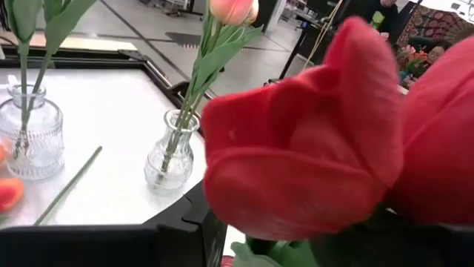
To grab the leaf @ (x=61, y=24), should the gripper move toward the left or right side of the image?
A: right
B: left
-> B: left
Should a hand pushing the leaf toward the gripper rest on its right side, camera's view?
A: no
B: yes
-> A: no
